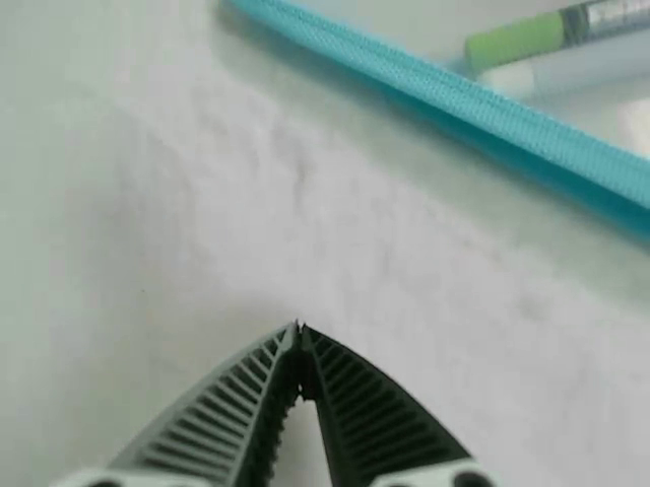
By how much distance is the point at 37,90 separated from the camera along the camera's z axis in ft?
0.67

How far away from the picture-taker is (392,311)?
0.494 ft

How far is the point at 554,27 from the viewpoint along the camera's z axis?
0.488 feet

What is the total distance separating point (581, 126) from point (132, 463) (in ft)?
0.51

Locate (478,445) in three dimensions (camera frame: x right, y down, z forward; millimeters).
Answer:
(45, 60, 136)

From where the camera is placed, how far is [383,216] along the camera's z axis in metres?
0.16

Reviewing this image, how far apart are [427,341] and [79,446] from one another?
13.1 centimetres

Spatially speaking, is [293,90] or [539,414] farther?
[293,90]

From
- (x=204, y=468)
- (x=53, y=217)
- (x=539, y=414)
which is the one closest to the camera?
(x=204, y=468)

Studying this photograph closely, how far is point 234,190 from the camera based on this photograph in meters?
0.17

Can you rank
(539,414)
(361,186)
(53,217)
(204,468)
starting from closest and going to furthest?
(204,468), (539,414), (361,186), (53,217)

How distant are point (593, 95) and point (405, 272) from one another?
8.3 centimetres

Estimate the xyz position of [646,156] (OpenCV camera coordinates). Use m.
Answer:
(0.099, -0.027, 0.141)

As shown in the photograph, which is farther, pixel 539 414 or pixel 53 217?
pixel 53 217

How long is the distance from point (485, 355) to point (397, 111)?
0.09m

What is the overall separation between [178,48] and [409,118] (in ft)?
0.34

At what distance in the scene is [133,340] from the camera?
0.17 meters

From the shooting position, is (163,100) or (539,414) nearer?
(539,414)

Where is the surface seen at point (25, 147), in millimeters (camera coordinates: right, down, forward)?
(-129, -41, 198)

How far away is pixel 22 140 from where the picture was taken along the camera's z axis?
199mm

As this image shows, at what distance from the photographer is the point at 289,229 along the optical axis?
0.17 m

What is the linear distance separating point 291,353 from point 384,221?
61mm

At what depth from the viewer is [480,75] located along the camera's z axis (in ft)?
0.51
